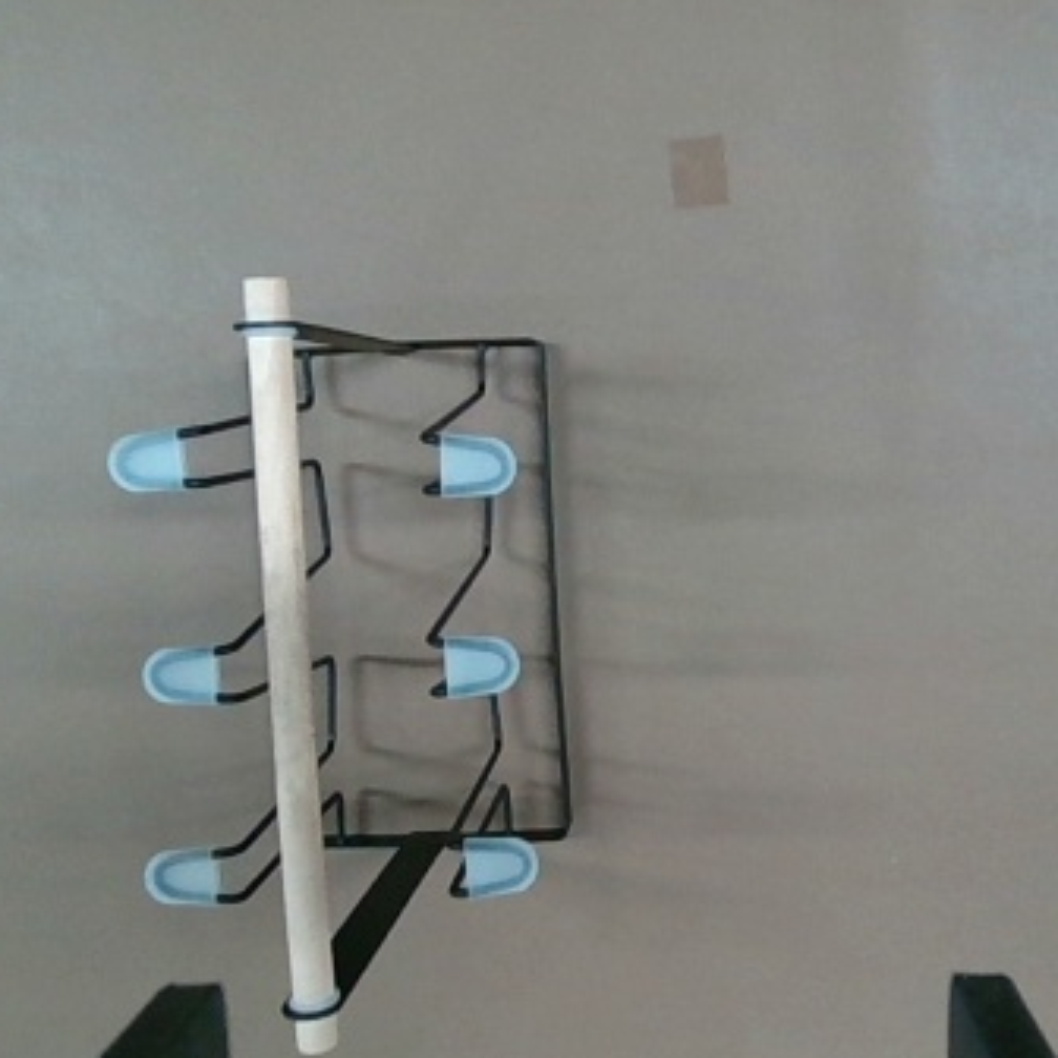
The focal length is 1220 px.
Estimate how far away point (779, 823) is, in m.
0.56
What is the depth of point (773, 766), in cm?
55.9
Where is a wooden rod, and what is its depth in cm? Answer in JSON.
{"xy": [297, 653], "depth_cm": 37.7}
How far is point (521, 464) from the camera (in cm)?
54.7
